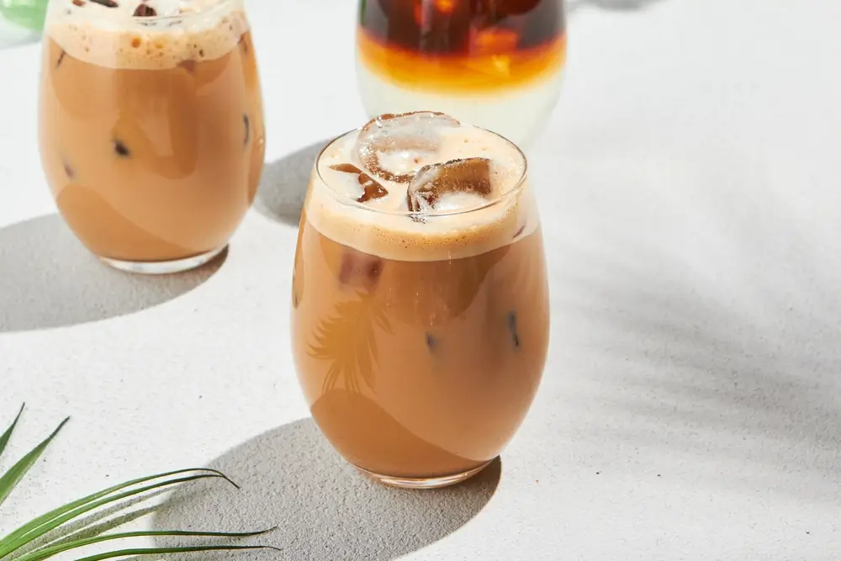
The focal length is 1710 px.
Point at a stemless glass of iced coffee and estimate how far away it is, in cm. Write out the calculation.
Pixel: (420, 299)
Edge pixels: (418, 485), (420, 112)
Size in the image = √((420 - 418)² + (485 - 112)²) = 373 px
Real size ≈ 12.6 cm
Depth = focal length × real size / size in the image = 1710 × 12.6 / 373 = 57.8 cm
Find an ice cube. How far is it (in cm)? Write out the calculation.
Pixel: (401, 143)
Edge pixels: (359, 161), (456, 119)
Size in the image = √((456 - 359)² + (161 - 119)²) = 106 px
Real size ≈ 3.7 cm
Depth = focal length × real size / size in the image = 1710 × 3.7 / 106 = 59.7 cm
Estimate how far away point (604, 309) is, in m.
0.728
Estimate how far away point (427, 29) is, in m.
0.747
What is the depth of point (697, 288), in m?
0.745
